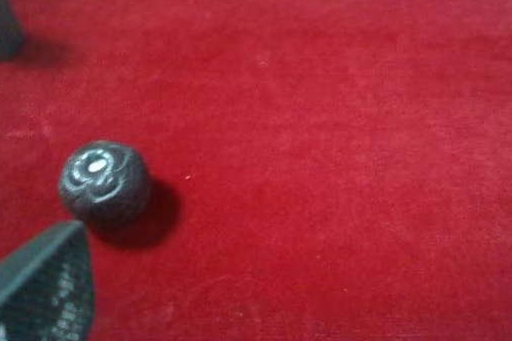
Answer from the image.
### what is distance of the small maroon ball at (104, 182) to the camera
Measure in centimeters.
39.8 cm

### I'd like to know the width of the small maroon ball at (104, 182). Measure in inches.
2.2 in

